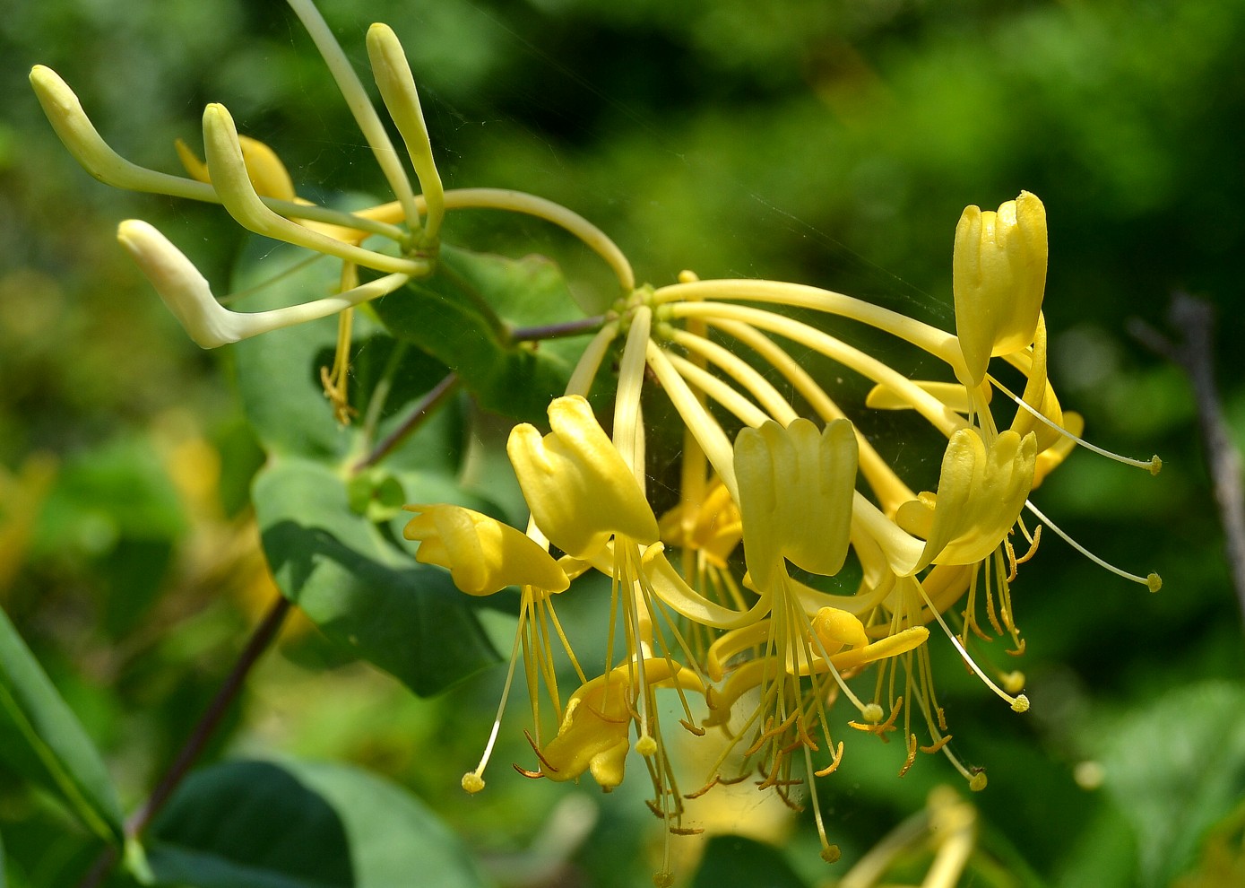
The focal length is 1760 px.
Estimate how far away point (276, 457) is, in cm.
17.2
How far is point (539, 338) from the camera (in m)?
0.154
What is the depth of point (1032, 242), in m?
0.134
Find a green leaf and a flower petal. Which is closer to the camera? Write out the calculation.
Green leaf: at (301, 831), depth ≈ 17.9 cm
Flower petal: at (998, 279), depth ≈ 13.3 cm
Compare the depths: 13.3 < 17.9
Answer: flower petal
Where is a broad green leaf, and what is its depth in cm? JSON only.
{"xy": [367, 574], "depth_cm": 15.4}
